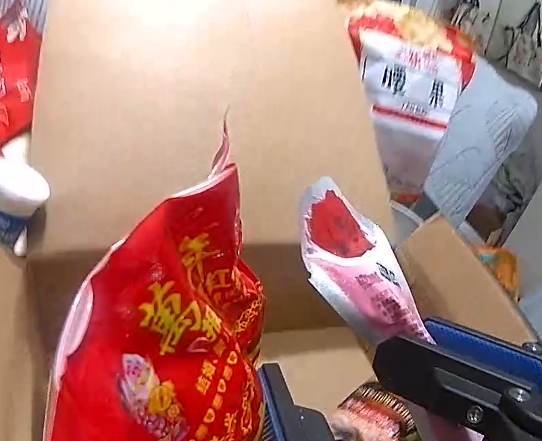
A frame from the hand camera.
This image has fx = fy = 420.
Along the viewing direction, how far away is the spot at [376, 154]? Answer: It's roughly 28.8 cm from the lens.
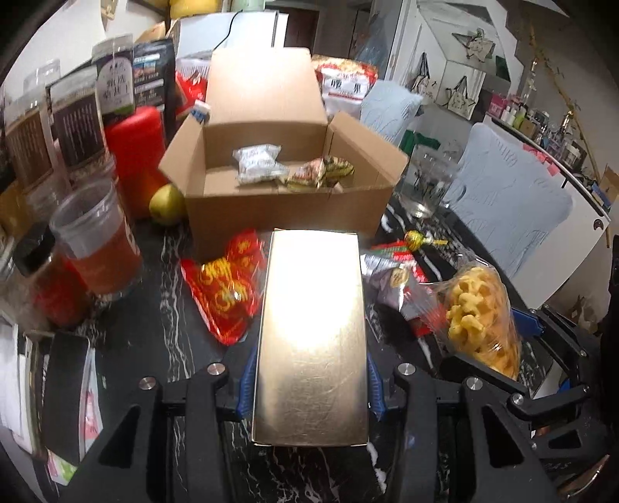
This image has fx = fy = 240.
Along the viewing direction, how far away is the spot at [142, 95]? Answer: It's roughly 23.8 cm from the lens.
